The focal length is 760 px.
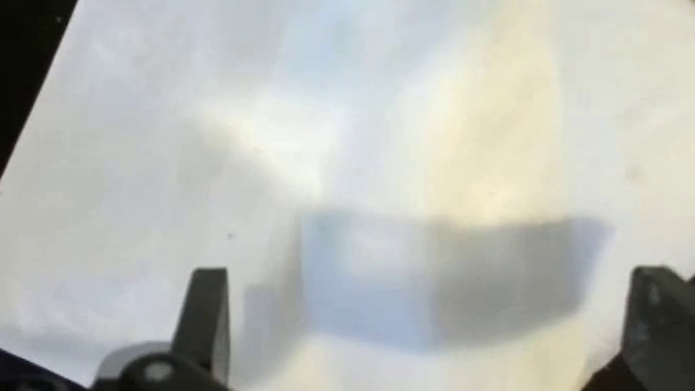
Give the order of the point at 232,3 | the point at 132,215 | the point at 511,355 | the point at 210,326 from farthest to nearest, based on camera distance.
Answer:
the point at 511,355 → the point at 132,215 → the point at 232,3 → the point at 210,326

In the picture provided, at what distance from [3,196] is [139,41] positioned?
0.056 metres

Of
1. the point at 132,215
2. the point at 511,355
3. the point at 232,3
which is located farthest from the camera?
the point at 511,355

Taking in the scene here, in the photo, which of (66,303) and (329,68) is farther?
(66,303)

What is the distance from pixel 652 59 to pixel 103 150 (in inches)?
5.20

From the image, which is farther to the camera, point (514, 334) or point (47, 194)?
point (514, 334)

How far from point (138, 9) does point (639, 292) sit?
125 millimetres

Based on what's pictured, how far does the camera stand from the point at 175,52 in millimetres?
175

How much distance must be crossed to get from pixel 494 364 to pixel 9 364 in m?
0.137

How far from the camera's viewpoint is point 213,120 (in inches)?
7.18

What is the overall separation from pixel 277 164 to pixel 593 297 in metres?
0.091

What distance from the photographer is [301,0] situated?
172mm

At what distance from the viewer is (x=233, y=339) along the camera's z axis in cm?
20.8

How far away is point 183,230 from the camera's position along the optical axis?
19.4 cm

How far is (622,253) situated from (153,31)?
0.426ft

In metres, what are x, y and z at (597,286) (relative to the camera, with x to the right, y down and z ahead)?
(0.065, 0.024, 0.204)

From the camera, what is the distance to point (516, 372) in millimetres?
214

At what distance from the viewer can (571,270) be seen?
7.95 inches

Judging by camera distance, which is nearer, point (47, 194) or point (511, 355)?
point (47, 194)

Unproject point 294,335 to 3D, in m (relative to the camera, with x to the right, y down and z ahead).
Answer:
(-0.015, 0.039, 0.208)

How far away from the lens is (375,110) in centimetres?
18.3

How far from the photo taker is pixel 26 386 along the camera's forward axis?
0.104 meters

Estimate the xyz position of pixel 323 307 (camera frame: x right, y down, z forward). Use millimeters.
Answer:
(-7, 31, 205)
